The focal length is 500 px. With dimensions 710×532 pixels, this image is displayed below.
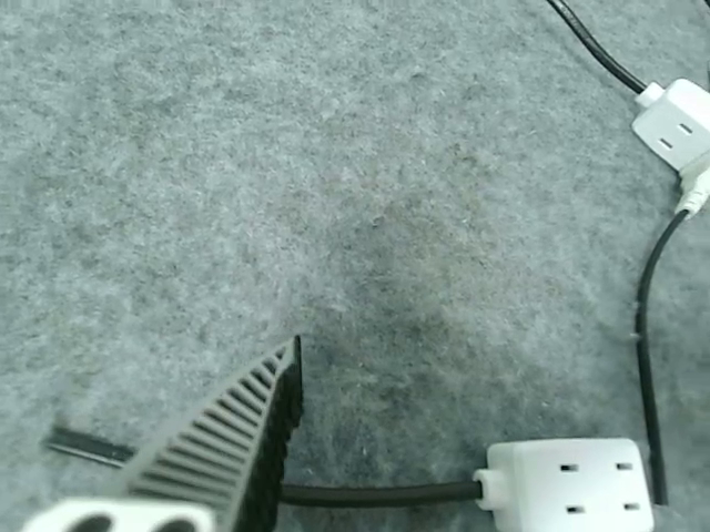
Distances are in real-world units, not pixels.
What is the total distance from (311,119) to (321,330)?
88 millimetres

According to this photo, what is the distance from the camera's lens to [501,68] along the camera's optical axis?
0.800 ft

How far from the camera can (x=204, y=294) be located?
16.6 centimetres

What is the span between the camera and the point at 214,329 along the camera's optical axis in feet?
0.534

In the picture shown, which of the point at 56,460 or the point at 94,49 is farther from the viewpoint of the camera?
the point at 94,49

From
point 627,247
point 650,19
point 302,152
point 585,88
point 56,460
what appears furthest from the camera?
point 650,19

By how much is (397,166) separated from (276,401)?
0.129 m

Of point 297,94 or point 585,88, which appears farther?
point 585,88

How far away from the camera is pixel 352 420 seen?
163mm

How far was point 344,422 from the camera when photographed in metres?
0.162

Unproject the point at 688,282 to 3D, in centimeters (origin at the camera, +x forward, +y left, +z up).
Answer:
(22.4, -15.0, -0.7)

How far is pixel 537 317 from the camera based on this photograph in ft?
0.642

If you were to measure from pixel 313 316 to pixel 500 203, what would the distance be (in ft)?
0.317

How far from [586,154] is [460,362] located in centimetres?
12.7

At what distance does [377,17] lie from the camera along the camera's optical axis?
23.5 cm

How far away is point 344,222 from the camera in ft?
0.620

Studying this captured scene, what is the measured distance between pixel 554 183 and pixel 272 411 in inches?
6.98

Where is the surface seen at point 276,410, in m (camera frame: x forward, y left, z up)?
(0.100, 0.015, -0.029)

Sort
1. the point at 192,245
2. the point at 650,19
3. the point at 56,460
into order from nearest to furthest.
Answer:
the point at 56,460 → the point at 192,245 → the point at 650,19

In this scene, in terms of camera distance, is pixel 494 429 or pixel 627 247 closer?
pixel 494 429

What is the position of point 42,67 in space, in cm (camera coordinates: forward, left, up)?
(17.9, 11.1, 7.2)

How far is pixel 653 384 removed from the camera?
19.9cm

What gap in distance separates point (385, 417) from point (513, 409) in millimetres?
48
